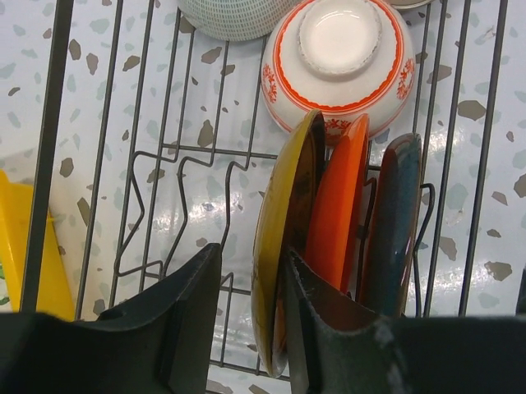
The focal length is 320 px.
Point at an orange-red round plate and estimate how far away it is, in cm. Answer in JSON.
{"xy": [331, 241], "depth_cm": 12.2}
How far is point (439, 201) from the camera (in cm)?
25.3
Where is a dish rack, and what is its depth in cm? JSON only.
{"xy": [185, 153], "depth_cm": 28.5}
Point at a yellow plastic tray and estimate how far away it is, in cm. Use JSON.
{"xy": [55, 301], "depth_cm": 27.7}
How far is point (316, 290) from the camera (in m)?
0.09
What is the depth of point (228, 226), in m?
0.28
